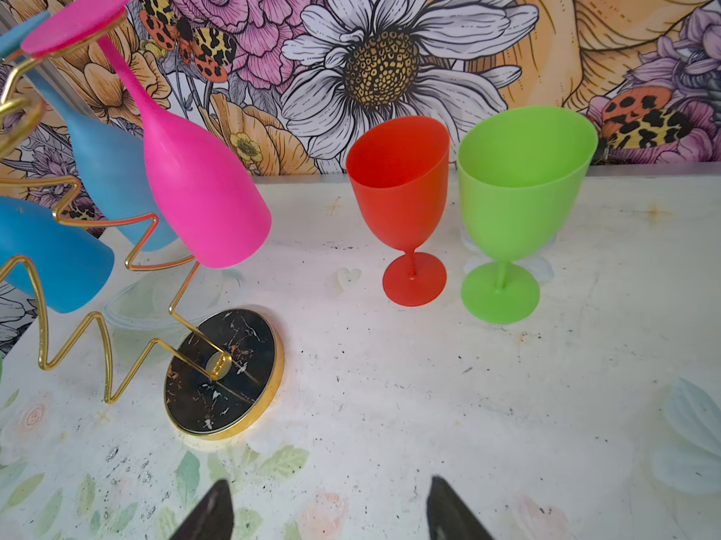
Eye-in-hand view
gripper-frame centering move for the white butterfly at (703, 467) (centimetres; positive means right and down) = [28, 12]
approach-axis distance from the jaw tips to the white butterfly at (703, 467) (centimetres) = 10
